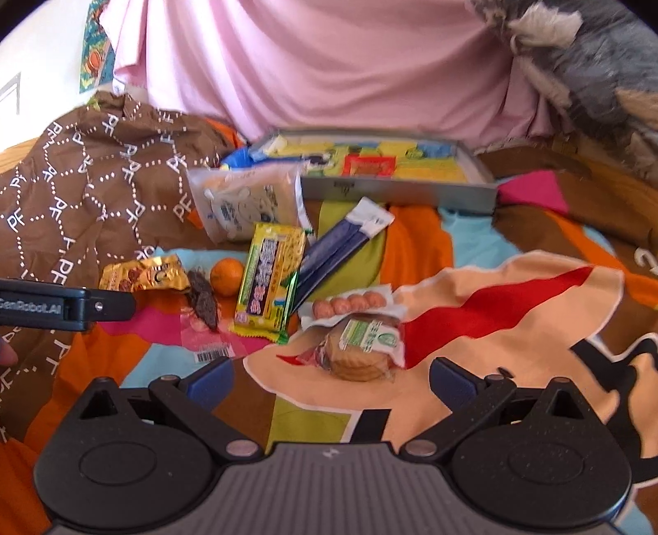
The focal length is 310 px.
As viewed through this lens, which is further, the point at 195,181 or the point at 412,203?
the point at 412,203

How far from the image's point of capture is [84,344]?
0.18 metres

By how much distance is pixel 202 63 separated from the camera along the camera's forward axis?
1.456ft

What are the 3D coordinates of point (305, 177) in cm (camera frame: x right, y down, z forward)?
(-3.1, -12.3, 33.0)

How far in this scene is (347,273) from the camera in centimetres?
29.5

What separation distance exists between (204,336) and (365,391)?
144 mm

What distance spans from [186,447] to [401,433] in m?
0.14

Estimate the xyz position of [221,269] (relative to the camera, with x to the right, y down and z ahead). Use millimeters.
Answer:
(-102, -15, 268)

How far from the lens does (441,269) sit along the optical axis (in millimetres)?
271

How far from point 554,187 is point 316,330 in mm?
334

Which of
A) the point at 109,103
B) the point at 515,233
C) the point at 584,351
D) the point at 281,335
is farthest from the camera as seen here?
the point at 109,103

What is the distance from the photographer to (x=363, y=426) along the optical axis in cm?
16.5

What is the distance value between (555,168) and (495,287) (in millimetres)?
261

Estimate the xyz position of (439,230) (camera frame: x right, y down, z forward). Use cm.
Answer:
(10.8, -5.5, 29.2)

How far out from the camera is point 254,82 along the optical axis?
0.48 meters

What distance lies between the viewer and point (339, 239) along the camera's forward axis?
0.30 meters

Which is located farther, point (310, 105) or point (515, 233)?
point (310, 105)

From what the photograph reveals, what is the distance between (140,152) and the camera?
1.193 feet

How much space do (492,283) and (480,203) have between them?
0.12 metres

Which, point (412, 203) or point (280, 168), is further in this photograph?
point (412, 203)

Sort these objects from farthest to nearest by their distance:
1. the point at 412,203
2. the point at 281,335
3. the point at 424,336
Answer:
the point at 412,203
the point at 281,335
the point at 424,336

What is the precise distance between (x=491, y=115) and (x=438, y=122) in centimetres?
11.7

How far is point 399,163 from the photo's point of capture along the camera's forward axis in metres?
0.45
